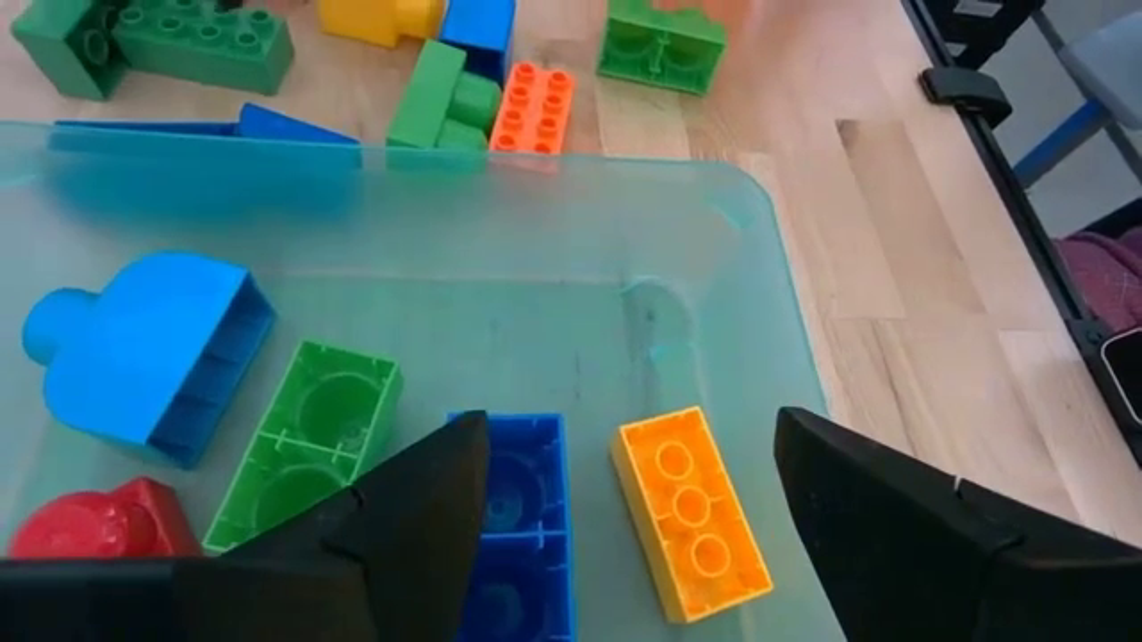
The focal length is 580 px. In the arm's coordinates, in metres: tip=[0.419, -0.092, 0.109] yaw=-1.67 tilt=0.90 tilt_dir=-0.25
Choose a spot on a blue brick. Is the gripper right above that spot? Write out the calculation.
Blue brick: at (521, 518)
Going straight down, the gripper lands at: (577, 498)
Error right in the picture: about -0.013 m
Error up in the picture: about -0.003 m
Picture right, in the arm's axes = (cos(yaw), sin(yaw)) = (cos(-1.67), sin(-1.67)) = (-0.099, -0.995)
Picture up, in the arm's axes = (-sin(yaw), cos(yaw)) = (0.995, -0.099)
Move = error right * picture right + error up * picture up = -0.013 * (-0.099, -0.995) + (-0.003) * (0.995, -0.099) = (-0.002, 0.013) m
New position = tip + move = (0.419, -0.092) + (-0.002, 0.013) = (0.417, -0.079) m
Distance to move = sqrt((-0.002)^2 + 0.013^2) = 0.013 m
Lined up (within 0.02 m)? 0.013 < 0.02, so yes
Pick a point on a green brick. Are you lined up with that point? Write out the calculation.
Green brick: at (307, 444)
Going straight down, the gripper lands at: (577, 498)
Error right in the picture: about -0.076 m
Error up in the picture: about 0.017 m
Picture right, in the arm's axes = (cos(yaw), sin(yaw)) = (cos(-1.67), sin(-1.67)) = (-0.099, -0.995)
Picture up, in the arm's axes = (-sin(yaw), cos(yaw)) = (0.995, -0.099)
Move = error right * picture right + error up * picture up = -0.076 * (-0.099, -0.995) + 0.017 * (0.995, -0.099) = (0.024, 0.074) m
New position = tip + move = (0.419, -0.092) + (0.024, 0.074) = (0.443, -0.018) m
Distance to move = sqrt(0.024^2 + 0.074^2) = 0.078 m
Lined up (within 0.02 m)? 0.078 >= 0.02, so no
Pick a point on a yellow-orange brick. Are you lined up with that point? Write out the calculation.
Yellow-orange brick: at (696, 512)
Going straight down, the gripper lands at: (577, 498)
Error right in the picture: about 0.047 m
Error up in the picture: about 0.006 m, ignoring height (the point only appears below the landing spot because of the viewpoint)
Picture right, in the arm's axes = (cos(yaw), sin(yaw)) = (cos(-1.67), sin(-1.67)) = (-0.099, -0.995)
Picture up, in the arm's axes = (-sin(yaw), cos(yaw)) = (0.995, -0.099)
Move = error right * picture right + error up * picture up = 0.047 * (-0.099, -0.995) + 0.006 * (0.995, -0.099) = (0.001, -0.047) m
New position = tip + move = (0.419, -0.092) + (0.001, -0.047) = (0.420, -0.139) m
Distance to move = sqrt(0.001^2 + (-0.047)^2) = 0.047 m
Lined up (within 0.02 m)? 0.047 >= 0.02, so no
